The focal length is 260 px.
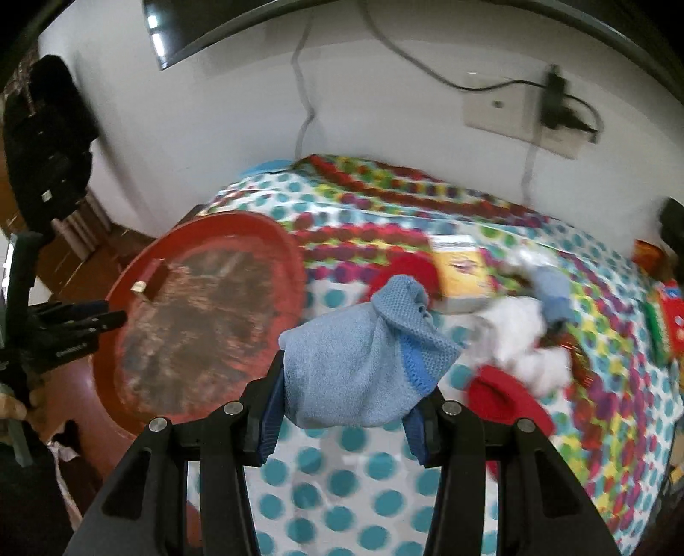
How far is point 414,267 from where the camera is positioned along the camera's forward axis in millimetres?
227

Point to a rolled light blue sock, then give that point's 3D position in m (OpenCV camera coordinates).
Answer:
(364,367), at (0.007, 0.025, 0.084)

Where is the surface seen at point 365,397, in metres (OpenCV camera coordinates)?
(0.008, 0.035, 0.081)

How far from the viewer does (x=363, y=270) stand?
29.5 centimetres

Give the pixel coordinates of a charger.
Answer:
(555, 99)

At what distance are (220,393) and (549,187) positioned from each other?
0.497 m

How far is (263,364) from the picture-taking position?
0.787ft

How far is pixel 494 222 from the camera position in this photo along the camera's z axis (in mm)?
320

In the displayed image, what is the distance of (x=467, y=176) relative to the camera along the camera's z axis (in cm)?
34.3

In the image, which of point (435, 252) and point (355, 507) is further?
point (435, 252)

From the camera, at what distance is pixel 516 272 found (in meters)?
0.252

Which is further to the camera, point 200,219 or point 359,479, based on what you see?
point 200,219

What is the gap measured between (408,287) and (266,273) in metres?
0.247

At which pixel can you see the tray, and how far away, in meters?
[273,239], 0.325 meters

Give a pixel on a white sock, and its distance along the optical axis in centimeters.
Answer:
(530,342), 17.9 centimeters

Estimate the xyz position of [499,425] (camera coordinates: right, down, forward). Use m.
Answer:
(0.052, 0.044, 0.067)

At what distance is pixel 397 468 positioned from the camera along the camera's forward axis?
0.558 ft

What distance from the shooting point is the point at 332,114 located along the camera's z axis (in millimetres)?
361

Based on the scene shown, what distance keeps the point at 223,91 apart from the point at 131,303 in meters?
0.443

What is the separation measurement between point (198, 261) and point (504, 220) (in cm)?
45.1

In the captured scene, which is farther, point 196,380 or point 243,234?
point 243,234

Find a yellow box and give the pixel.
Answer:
[463, 269]
